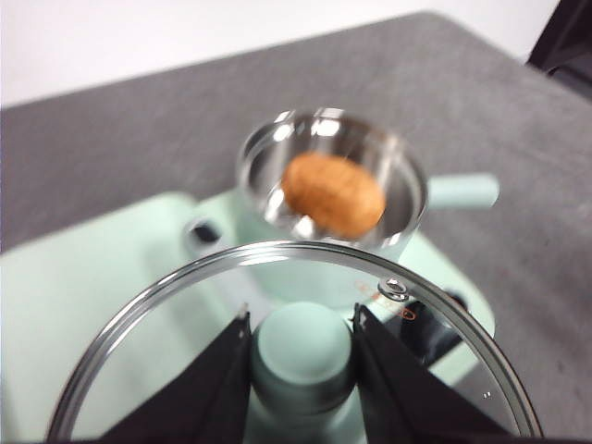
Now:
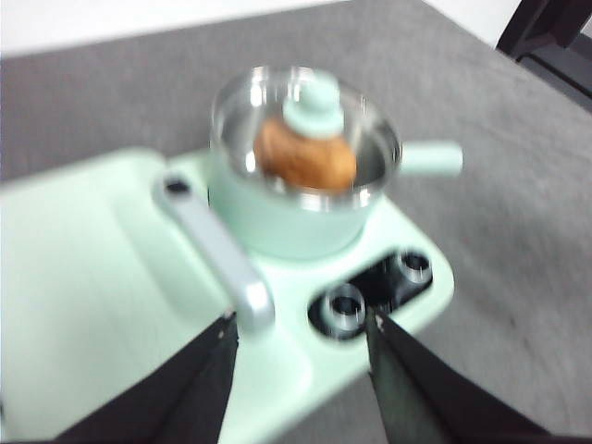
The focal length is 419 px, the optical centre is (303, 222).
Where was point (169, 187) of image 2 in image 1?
[196, 233]
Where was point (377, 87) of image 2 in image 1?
[406, 111]
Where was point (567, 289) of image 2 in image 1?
out of view
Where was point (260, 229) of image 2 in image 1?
[287, 273]
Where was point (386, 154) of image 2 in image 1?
[414, 189]
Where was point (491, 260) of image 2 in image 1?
[532, 293]
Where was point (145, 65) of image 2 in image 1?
[175, 100]
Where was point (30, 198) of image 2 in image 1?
[62, 245]
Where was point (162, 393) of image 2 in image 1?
on the gripper
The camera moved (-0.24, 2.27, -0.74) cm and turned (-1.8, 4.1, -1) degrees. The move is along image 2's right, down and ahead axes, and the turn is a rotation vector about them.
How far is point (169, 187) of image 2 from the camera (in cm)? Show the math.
In image 1: (196, 233)
Lens distortion: small
With the camera's turn undone = (196, 233) rotated by (1.8, -4.1, 1) degrees = (163, 218)
Parallax in y = 218 − 187 = 31 px
Pixels from centre = 218 − 222 = -4 px
Depth = (focal length × move down − pixels from centre × move ahead) ÷ parallax = (419 × 2.27 − (-4) × (-0.74)) ÷ 31 = (951.13 − 2.96) ÷ 31 = 948.17 ÷ 31 = 30.6 cm
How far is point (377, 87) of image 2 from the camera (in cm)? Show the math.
In image 1: (406, 111)
Lens distortion: small
With the camera's turn undone = (406, 111) rotated by (1.8, -4.1, 1) degrees = (377, 100)
Parallax in y = 100 − 87 = 13 px
Pixels from centre = 100 − 222 = -122 px
Depth = (focal length × move down − pixels from centre × move ahead) ÷ parallax = (419 × 2.27 − (-122) × (-0.74)) ÷ 13 = (951.13 − 90.28) ÷ 13 = 860.85 ÷ 13 = 66.2 cm
